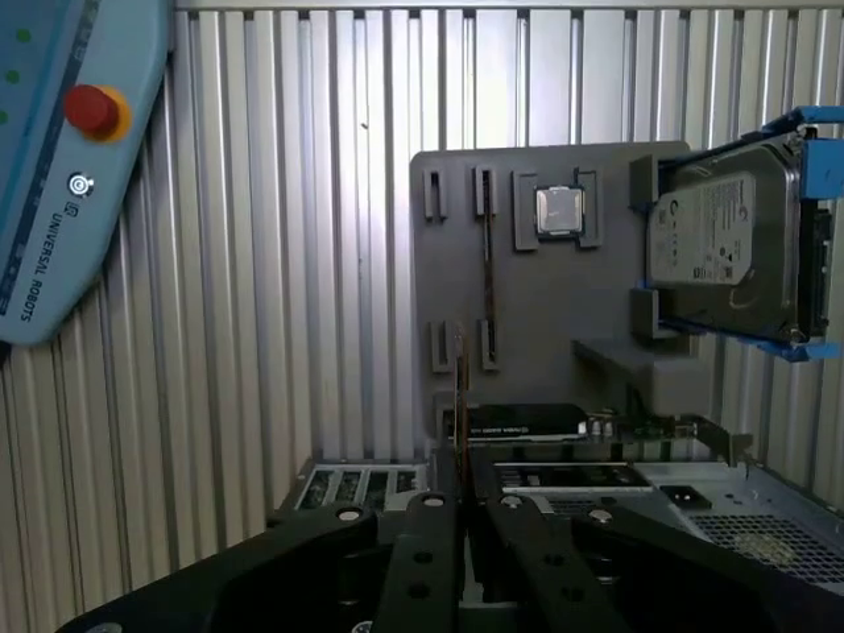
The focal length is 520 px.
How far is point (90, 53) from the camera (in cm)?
33.9
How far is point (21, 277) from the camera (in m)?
0.352
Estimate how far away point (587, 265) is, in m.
0.382
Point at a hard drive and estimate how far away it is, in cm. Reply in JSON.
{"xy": [736, 244], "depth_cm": 27.5}
